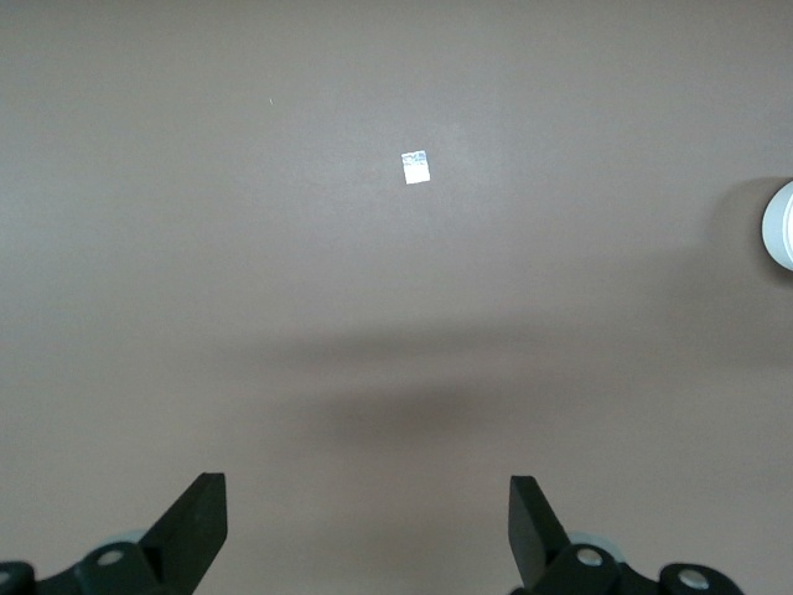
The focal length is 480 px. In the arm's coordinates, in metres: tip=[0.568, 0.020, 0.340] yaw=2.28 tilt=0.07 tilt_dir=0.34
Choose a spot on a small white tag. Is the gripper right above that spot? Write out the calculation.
Small white tag: pixel (414, 161)
Spot straight below the gripper: (399, 311)
Offset right in the picture ≈ 0.018 m
Offset up in the picture ≈ 0.153 m
Picture right, in the arm's axes = (cos(yaw), sin(yaw)) = (cos(2.28), sin(2.28)) = (-0.651, 0.759)
Picture up, in the arm's axes = (-sin(yaw), cos(yaw)) = (-0.759, -0.651)
Move = offset right × picture right + offset up × picture up = 0.018 × (-0.651, 0.759) + 0.153 × (-0.759, -0.651) = (-0.128, -0.086) m
Goal = tip + move = (0.568, 0.020) + (-0.128, -0.086) = (0.440, -0.066) m
Length of the move = √((-0.128)² + (-0.086)²) = 0.154 m
Lined up (within 0.02 m)? 0.154 ≥ 0.02, so no
